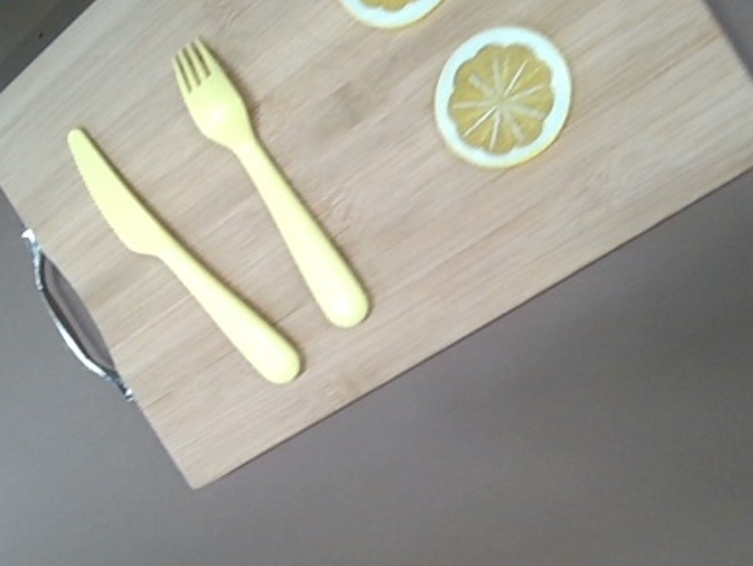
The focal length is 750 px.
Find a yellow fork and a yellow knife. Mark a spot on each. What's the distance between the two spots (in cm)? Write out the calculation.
Yellow fork: pixel (275, 203), depth ≈ 36.4 cm
Yellow knife: pixel (180, 255), depth ≈ 38.3 cm
Gap across the image ≈ 5.5 cm
Depth gap = 38.3 − 36.4 = 1.9 cm
Straight-line distance = √(gap across the image² + depth gap²) = √(5.5² + 1.9²) = 5.8 cm
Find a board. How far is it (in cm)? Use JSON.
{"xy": [389, 163], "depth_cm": 34.8}
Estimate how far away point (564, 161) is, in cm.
32.7
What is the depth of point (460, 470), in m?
0.380
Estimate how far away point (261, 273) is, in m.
0.378
